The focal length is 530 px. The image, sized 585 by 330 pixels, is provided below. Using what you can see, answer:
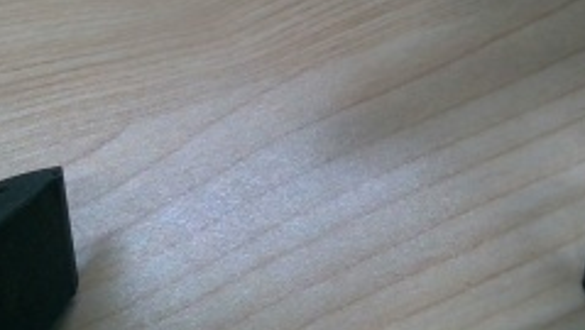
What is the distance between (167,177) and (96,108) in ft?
0.10

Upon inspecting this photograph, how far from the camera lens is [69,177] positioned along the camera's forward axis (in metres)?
0.13

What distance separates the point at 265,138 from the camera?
0.14 metres

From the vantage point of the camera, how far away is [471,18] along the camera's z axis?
0.512ft

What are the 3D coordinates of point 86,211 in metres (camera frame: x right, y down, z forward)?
(-0.051, 0.011, 0.130)

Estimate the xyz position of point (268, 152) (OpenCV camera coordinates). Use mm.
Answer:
(-6, -3, 138)

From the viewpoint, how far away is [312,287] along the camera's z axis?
0.402 ft

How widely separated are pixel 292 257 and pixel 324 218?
13 millimetres

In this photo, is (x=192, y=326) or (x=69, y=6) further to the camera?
(x=69, y=6)

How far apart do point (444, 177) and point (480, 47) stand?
42mm

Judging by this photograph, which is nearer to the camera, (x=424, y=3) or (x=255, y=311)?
(x=255, y=311)

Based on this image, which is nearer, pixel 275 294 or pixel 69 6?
pixel 275 294

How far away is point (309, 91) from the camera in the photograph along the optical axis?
0.15 meters

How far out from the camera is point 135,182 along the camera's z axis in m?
0.13

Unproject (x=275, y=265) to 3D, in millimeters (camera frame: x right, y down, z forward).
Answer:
(-4, 23, 125)

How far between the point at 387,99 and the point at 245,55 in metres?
0.04

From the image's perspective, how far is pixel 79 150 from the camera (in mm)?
137

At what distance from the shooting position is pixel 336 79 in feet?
0.49

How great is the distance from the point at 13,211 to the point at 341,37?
0.11 meters

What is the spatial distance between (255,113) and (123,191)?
4.0 centimetres

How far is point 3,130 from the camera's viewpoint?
13.9 centimetres
